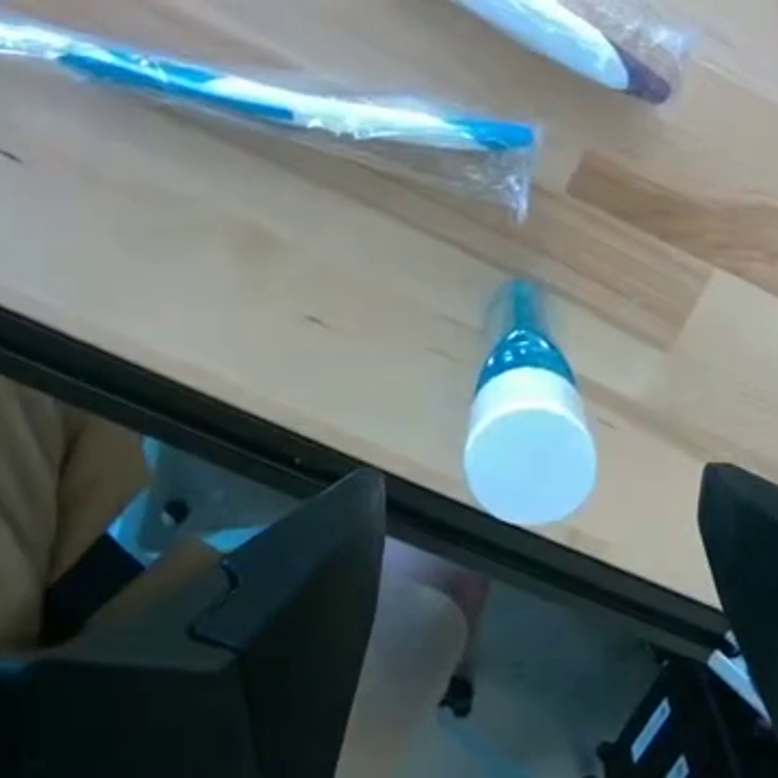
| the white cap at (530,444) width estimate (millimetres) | 23 |
